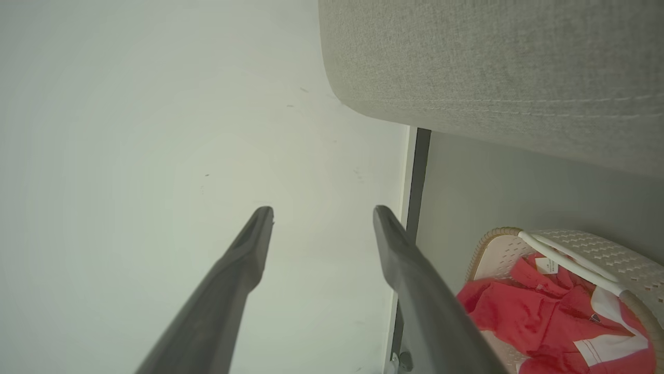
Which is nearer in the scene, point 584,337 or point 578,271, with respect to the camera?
point 578,271

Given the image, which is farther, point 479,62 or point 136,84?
point 136,84

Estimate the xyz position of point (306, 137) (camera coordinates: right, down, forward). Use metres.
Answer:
(-0.063, -0.169, 0.619)

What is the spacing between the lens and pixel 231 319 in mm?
69

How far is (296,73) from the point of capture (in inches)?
21.87

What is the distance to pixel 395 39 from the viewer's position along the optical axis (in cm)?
19.1

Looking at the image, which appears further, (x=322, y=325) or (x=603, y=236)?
(x=322, y=325)

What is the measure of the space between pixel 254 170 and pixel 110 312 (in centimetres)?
60.1

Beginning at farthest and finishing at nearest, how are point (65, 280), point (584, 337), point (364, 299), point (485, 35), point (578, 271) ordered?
point (364, 299)
point (65, 280)
point (584, 337)
point (578, 271)
point (485, 35)

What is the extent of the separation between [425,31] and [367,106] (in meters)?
0.187

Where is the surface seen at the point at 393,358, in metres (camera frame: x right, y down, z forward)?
(0.250, 0.620, 1.017)

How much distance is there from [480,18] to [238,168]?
1.906ft

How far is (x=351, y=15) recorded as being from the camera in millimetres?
247

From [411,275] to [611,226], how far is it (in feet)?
1.482

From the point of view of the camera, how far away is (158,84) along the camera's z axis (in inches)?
20.00

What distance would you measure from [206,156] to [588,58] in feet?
2.095

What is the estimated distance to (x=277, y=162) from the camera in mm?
630

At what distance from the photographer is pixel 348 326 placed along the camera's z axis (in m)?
0.944

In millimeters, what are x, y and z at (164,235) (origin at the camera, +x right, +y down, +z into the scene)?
(-434, 73, 642)

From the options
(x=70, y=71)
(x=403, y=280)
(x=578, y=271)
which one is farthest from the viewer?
(x=70, y=71)

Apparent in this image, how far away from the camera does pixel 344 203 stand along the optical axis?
2.363 ft

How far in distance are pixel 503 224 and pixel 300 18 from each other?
0.600 meters

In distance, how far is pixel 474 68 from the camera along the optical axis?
138mm
